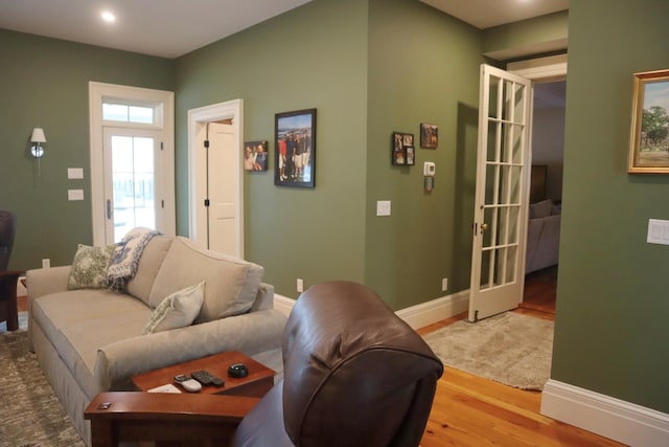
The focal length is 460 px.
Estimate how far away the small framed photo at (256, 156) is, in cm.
458.6
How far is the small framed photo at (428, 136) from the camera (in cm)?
404.7
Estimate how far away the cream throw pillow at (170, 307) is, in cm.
214.5
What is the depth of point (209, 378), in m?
1.818
